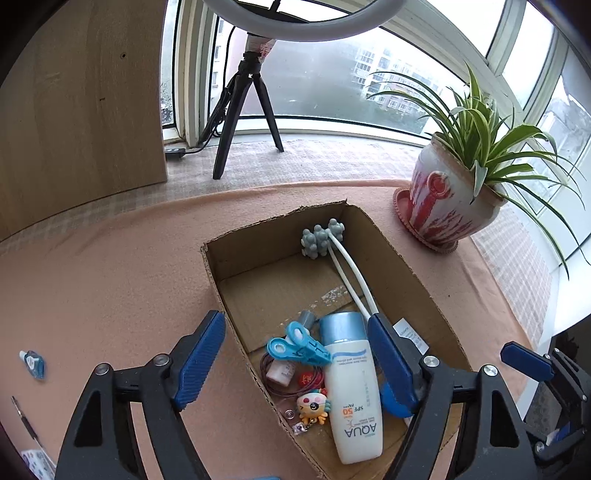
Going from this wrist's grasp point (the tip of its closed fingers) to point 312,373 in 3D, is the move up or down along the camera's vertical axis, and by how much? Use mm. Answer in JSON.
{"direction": "down", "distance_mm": 68}

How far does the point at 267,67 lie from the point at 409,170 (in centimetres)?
39.7

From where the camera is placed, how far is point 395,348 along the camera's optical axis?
80 mm

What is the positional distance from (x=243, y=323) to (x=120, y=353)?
0.437 ft

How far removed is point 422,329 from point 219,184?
1.049 feet

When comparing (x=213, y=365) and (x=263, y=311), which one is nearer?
(x=213, y=365)

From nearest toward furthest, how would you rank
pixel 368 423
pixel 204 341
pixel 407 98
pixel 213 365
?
pixel 204 341, pixel 368 423, pixel 213 365, pixel 407 98

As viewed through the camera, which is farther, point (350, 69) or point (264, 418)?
point (350, 69)

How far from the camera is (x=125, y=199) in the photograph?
257mm

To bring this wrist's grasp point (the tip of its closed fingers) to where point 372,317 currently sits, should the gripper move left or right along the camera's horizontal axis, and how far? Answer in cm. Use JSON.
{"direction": "right", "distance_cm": 3.8}

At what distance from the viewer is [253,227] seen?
0.194 meters

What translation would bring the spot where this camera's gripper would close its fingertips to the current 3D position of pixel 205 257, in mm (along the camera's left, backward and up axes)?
(69, -32, 30)

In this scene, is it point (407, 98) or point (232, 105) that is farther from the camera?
point (232, 105)

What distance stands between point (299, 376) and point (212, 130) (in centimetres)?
39.5

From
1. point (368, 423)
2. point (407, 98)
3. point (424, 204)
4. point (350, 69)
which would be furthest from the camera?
point (350, 69)

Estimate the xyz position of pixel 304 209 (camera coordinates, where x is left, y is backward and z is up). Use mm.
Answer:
(-8, -214, 40)

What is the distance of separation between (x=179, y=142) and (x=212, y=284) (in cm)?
34.6

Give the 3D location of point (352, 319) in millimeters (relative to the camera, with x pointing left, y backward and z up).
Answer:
(-51, -197, -62)

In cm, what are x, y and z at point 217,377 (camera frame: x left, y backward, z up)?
(7.0, -17.0, -11.1)

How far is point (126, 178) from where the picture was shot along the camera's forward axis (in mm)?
253

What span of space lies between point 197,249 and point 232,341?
11.0cm

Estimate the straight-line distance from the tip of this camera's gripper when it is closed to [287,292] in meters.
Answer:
0.098

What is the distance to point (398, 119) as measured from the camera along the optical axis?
54.7 cm

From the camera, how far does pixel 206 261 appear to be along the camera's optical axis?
161 mm

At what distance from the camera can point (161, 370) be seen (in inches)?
2.46

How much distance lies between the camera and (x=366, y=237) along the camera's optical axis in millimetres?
239

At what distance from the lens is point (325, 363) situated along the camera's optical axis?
17.3cm
